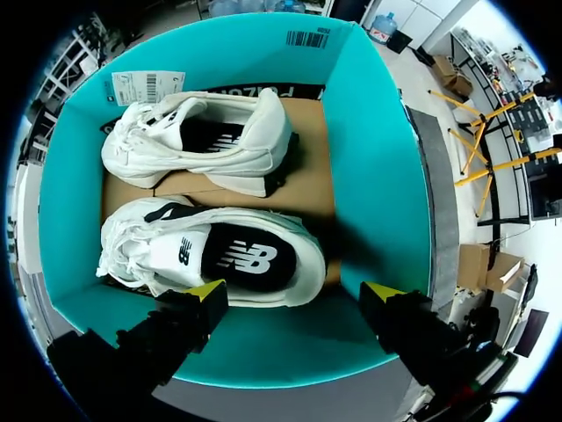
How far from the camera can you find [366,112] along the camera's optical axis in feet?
0.431

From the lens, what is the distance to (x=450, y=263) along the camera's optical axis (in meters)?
0.266

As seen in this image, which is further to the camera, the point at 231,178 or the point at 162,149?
the point at 231,178

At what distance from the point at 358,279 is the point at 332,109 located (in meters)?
0.204

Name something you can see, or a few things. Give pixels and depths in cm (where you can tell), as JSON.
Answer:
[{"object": "paper tag", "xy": [147, 86]}, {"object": "teal shoebox", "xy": [373, 132], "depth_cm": 12.8}, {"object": "brown cardboard sheet", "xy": [309, 149], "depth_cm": 23.3}]

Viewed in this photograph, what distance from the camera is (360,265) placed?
170mm

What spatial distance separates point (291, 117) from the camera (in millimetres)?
234

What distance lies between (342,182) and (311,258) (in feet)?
0.385

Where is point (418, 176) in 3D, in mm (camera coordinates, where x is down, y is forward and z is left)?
(-24, 89, -73)

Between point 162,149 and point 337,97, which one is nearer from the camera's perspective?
point 162,149

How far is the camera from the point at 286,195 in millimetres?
226

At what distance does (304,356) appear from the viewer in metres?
0.099

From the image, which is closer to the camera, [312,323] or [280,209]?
[312,323]

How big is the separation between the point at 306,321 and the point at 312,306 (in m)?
0.030

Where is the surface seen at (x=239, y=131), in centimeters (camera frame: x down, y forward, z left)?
(-9.5, 18.4, 6.1)

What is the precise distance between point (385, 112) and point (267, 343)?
0.195m

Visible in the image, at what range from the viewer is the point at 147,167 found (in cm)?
14.1

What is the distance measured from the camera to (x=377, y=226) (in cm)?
14.0
